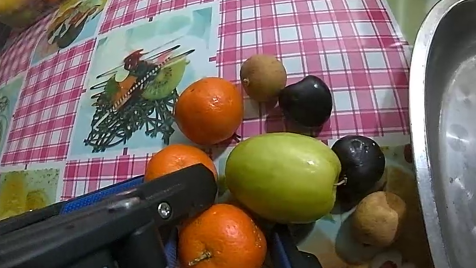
Query: For a loop over y counting down from height-1 in top-left-origin pixel coordinates, which is reached first, the kiwi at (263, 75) or the smooth green oval fruit at (283, 176)?
Result: the smooth green oval fruit
Query: Reading the picture as a north-up map, is the smooth green oval fruit at (283, 176) further north than the kiwi?
Result: no
